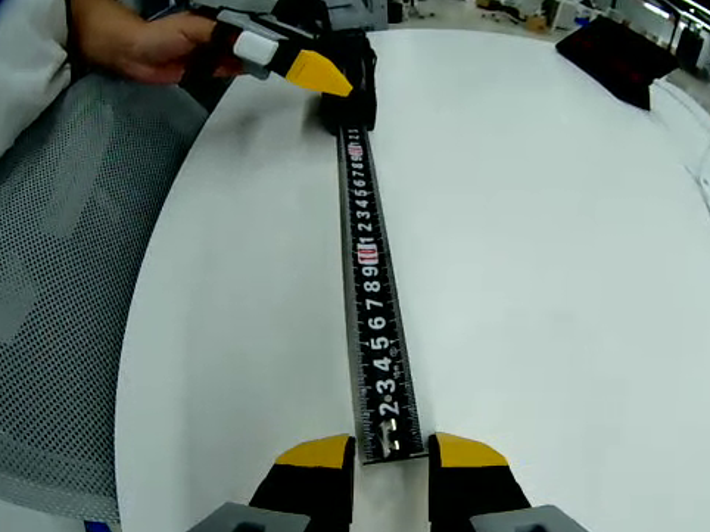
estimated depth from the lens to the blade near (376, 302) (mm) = 142
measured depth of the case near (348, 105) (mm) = 223
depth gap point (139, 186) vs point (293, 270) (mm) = 70
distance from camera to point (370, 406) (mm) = 112
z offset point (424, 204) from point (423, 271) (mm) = 27
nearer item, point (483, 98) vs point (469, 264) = point (469, 264)
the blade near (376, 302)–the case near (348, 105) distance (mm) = 166
